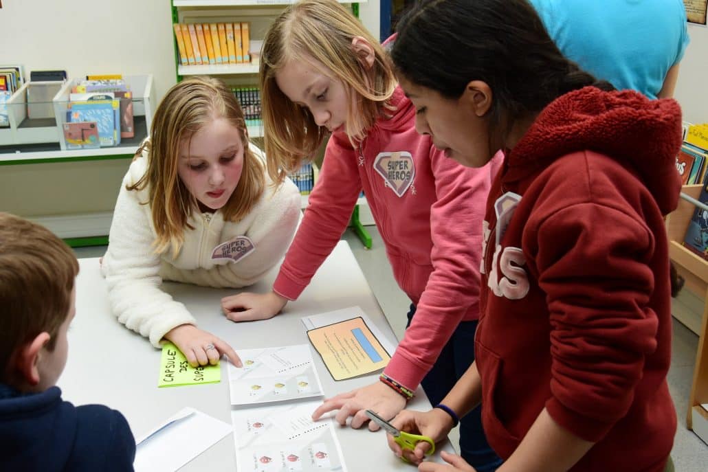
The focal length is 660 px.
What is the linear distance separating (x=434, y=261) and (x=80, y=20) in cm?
283

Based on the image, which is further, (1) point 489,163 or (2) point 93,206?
(2) point 93,206

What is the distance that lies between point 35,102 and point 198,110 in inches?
79.3

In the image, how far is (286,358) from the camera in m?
1.28

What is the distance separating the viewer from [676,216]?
2338mm

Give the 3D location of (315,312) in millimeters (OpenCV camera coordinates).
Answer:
(-85, 172, 1478)

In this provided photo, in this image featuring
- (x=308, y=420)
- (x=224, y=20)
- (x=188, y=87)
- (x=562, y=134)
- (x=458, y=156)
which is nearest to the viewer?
(x=562, y=134)

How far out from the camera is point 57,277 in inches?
28.4

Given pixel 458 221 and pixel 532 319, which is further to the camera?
pixel 458 221

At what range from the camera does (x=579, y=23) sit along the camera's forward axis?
142 centimetres

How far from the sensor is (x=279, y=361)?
1.27 m

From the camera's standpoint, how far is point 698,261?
2.24 m

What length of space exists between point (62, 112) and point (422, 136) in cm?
219

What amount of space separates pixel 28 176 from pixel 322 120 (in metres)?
2.77

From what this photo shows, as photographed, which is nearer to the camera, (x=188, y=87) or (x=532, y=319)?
(x=532, y=319)

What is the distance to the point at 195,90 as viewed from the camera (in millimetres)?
1398

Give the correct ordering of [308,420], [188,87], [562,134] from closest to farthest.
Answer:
[562,134] < [308,420] < [188,87]

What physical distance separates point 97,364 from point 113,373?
1.9 inches

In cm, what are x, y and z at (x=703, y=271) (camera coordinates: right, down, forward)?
(118, 12, 222)

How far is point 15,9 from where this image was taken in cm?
324

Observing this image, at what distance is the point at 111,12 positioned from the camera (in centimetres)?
332

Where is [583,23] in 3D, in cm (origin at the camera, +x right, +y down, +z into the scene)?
(49, -46, 142)

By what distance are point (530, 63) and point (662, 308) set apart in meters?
0.34
